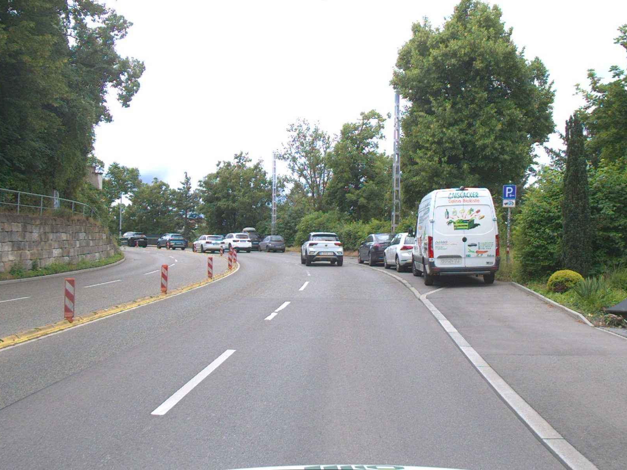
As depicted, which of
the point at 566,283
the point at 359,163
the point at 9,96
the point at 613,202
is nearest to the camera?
the point at 566,283

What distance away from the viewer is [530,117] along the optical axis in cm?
3525

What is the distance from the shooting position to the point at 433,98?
113 feet

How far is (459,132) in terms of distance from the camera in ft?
110

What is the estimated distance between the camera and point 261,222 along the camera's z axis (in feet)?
206

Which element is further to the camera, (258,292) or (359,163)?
(359,163)

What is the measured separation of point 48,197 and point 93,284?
1314 cm

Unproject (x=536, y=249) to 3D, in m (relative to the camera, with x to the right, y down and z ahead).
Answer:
(5.67, 0.35, 16.05)

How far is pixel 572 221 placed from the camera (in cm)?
1475

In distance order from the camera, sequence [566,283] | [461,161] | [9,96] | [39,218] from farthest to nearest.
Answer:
[461,161], [39,218], [9,96], [566,283]

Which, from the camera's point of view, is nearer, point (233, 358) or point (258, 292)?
point (233, 358)

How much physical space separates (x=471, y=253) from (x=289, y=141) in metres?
53.2

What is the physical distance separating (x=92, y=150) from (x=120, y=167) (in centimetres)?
2106

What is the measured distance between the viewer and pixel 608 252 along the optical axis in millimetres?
15465

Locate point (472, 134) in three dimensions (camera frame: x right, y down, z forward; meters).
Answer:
(8.35, -5.08, 33.22)

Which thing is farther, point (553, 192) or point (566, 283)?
point (553, 192)

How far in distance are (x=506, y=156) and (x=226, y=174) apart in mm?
39247

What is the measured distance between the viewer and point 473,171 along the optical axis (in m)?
36.5

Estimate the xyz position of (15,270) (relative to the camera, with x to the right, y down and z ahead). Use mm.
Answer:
(-9909, 1123, 21152)

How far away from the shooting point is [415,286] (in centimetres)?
1794

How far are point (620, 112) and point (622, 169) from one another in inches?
136

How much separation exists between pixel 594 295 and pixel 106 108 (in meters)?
24.9

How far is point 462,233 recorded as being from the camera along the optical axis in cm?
1709
